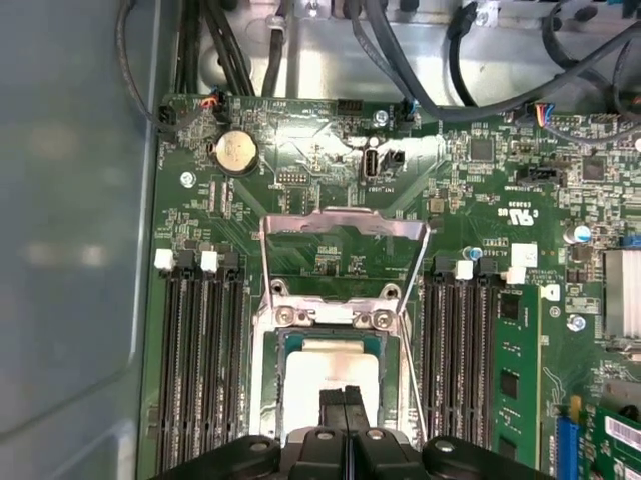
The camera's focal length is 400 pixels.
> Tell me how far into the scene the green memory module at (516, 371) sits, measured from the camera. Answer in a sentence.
The green memory module at (516, 371) sits 17.2 cm from the camera.
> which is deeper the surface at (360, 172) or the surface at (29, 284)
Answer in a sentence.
Of the surface at (360, 172) and the surface at (29, 284), the more distant from the viewpoint is the surface at (360, 172).
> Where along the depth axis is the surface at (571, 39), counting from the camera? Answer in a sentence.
The estimated depth of the surface at (571, 39) from the camera is 22.1 cm.
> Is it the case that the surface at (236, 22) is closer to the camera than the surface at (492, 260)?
No
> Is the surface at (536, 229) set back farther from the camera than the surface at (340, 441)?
Yes
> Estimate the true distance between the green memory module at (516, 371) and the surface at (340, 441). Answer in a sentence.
Taking depth into account, the green memory module at (516, 371) and the surface at (340, 441) are 10.6 cm apart.
